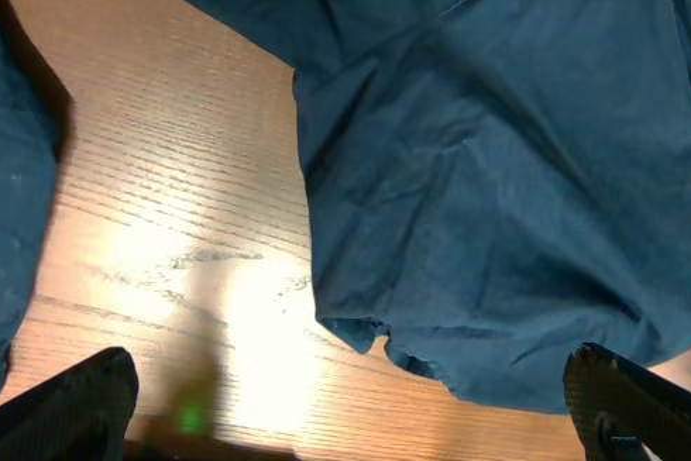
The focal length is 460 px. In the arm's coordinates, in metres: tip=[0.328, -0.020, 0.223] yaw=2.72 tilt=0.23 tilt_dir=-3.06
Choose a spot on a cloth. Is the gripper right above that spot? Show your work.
Cloth: at (509, 78)
Where the gripper would land: (281, 142)
Error right in the picture ≈ 0.145 m
Error up in the picture ≈ 0.043 m
Picture right, in the arm's axes = (cos(yaw), sin(yaw)) = (cos(2.72), sin(2.72)) = (-0.912, 0.409)
Picture up, in the arm's axes = (-sin(yaw), cos(yaw)) = (-0.409, -0.912)
Move = error right · picture right + error up · picture up = 0.145 · (-0.912, 0.409) + 0.043 · (-0.409, -0.912) = (-0.150, 0.020) m
Target = tip + move = (0.328, -0.020) + (-0.150, 0.020) = (0.178, 0.000) m
Distance to move = √((-0.150)² + 0.020²) = 0.151 m
Lined up (within 0.02 m)? 0.151 ≥ 0.02, so no
